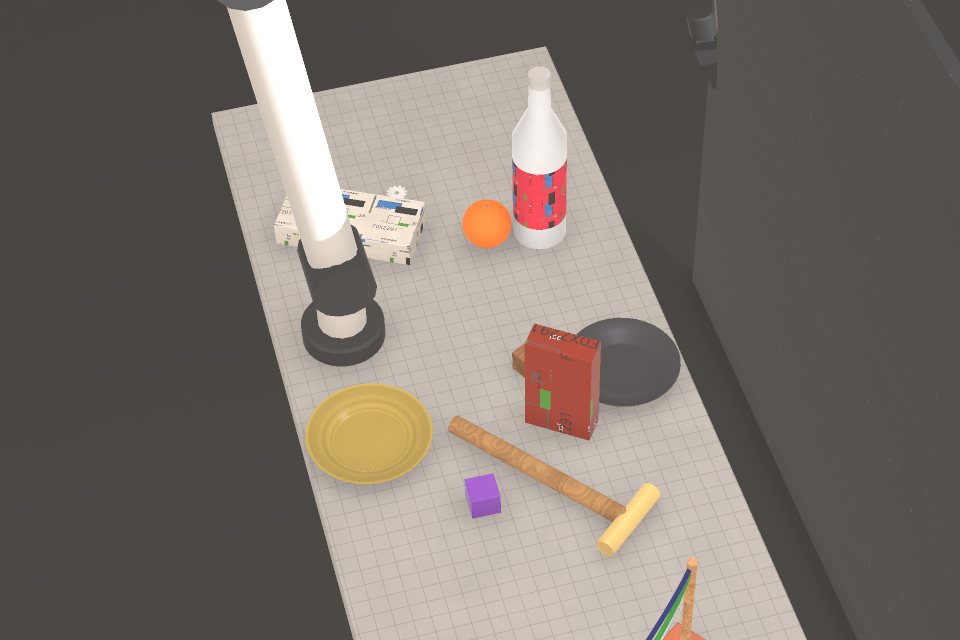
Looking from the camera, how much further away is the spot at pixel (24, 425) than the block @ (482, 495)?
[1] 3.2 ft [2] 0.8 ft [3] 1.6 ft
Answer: 1
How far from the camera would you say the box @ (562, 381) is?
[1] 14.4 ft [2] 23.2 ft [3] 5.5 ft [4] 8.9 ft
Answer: 4
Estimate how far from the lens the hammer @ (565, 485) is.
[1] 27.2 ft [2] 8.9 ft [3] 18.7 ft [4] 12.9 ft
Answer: 2
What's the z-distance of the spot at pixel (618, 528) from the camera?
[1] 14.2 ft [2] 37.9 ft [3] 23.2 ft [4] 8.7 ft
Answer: 4
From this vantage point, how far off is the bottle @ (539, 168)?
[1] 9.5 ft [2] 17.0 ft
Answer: 1
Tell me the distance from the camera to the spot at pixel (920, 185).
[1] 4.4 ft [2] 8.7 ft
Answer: 2
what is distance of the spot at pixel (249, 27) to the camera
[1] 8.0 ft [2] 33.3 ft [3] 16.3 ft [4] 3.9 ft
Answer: 1
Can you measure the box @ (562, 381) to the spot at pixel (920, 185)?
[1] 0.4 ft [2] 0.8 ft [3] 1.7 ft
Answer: 3
